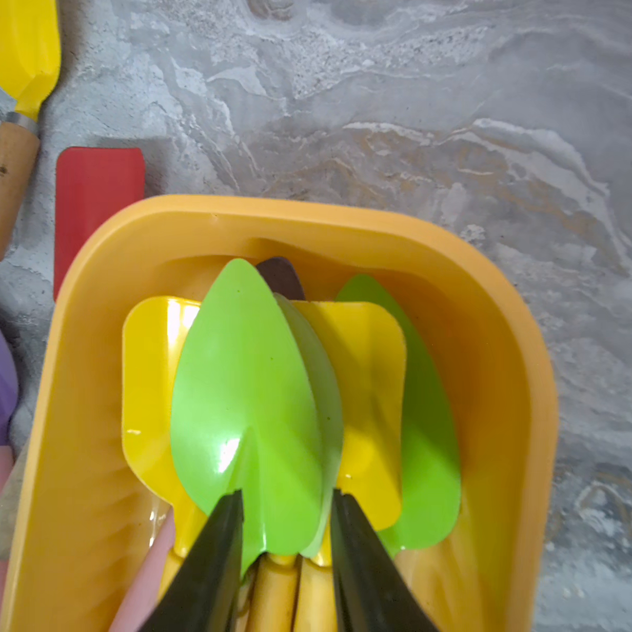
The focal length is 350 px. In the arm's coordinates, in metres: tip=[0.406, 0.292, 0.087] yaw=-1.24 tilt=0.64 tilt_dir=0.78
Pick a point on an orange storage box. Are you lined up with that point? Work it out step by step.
Orange storage box: pixel (164, 246)
Going straight down, the gripper lands at: (313, 484)
Error right in the picture ~ -0.060 m
Error up in the picture ~ 0.080 m
Picture right, in the arm's axes = (cos(yaw), sin(yaw)) = (cos(-1.24), sin(-1.24)) = (0.325, -0.946)
Picture up, in the arm's axes = (-sin(yaw), cos(yaw)) = (0.946, 0.325)
Move = error right * picture right + error up * picture up = -0.060 * (0.325, -0.946) + 0.080 * (0.946, 0.325) = (0.056, 0.083) m
Goal = tip + move = (0.406, 0.292) + (0.056, 0.083) = (0.462, 0.375) m
Length of the move = sqrt(0.056**2 + 0.083**2) = 0.100 m
Lined up (within 0.02 m)? 0.100 >= 0.02, so no
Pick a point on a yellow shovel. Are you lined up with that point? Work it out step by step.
Yellow shovel: pixel (20, 22)
Going straight down, the gripper lands at: (313, 484)
Error right in the picture ~ -0.196 m
Error up in the picture ~ 0.235 m
Picture right, in the arm's axes = (cos(yaw), sin(yaw)) = (cos(-1.24), sin(-1.24)) = (0.325, -0.946)
Picture up, in the arm's axes = (-sin(yaw), cos(yaw)) = (0.946, 0.325)
Move = error right * picture right + error up * picture up = -0.196 * (0.325, -0.946) + 0.235 * (0.946, 0.325) = (0.159, 0.262) m
Goal = tip + move = (0.406, 0.292) + (0.159, 0.262) = (0.565, 0.554) m
Length of the move = sqrt(0.159**2 + 0.262**2) = 0.306 m
Lined up (within 0.02 m)? 0.306 >= 0.02, so no
